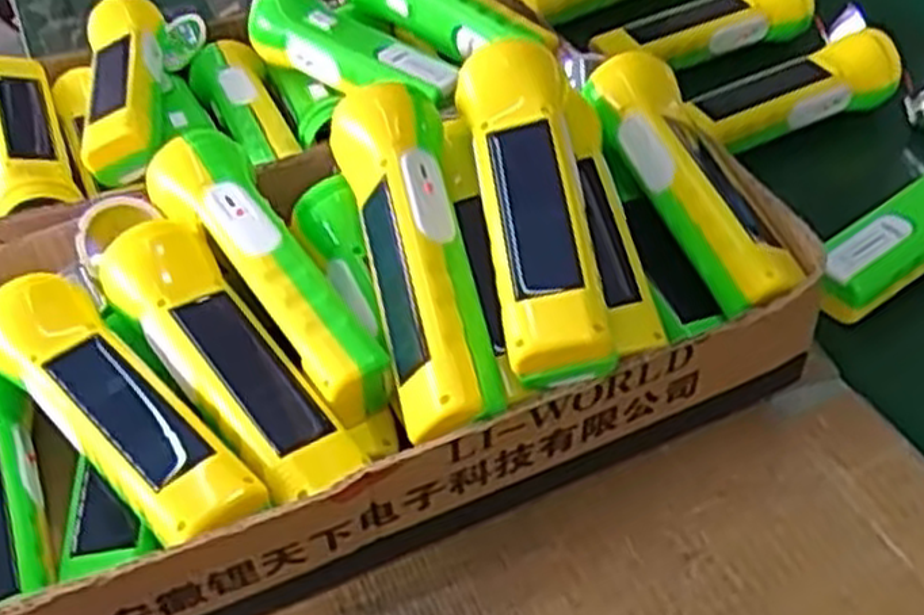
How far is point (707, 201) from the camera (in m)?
0.47
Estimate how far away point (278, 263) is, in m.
0.43
